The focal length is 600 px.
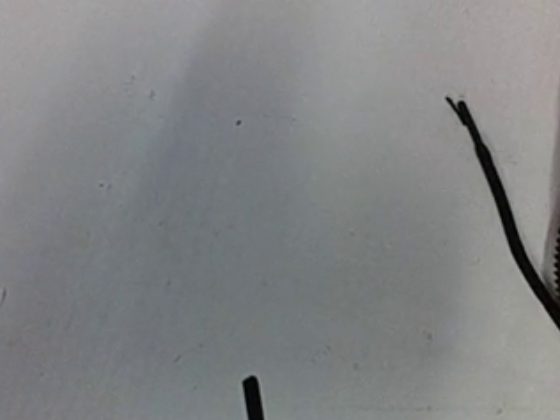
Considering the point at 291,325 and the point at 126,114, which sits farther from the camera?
the point at 126,114

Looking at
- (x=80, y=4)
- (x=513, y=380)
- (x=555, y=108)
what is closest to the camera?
(x=513, y=380)

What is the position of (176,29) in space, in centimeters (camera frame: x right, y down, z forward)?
(-4.0, -7.1, 22.6)

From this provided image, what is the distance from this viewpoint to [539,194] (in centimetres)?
20.1

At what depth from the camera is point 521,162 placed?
0.670 ft

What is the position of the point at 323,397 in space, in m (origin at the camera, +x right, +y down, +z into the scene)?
(0.014, 0.061, 0.191)

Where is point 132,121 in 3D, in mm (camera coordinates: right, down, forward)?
(-55, -33, 219)

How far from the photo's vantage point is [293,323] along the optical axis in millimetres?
198

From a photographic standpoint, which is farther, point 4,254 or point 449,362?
point 4,254

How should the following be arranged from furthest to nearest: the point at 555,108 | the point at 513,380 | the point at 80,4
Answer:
1. the point at 80,4
2. the point at 555,108
3. the point at 513,380

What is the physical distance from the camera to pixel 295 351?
19.5cm

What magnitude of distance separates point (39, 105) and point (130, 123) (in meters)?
0.04

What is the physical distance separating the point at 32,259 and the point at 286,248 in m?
0.09

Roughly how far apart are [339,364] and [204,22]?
0.14 meters

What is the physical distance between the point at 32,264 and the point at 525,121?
0.19 metres

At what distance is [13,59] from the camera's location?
0.755 ft

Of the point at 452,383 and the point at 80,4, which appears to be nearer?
the point at 452,383

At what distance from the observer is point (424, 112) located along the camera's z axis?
211 mm

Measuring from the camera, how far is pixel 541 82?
0.21m

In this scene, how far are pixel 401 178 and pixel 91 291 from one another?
0.379ft

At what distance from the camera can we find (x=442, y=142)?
0.682 ft

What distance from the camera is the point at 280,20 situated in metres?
0.22

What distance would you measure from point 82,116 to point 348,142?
0.10 metres
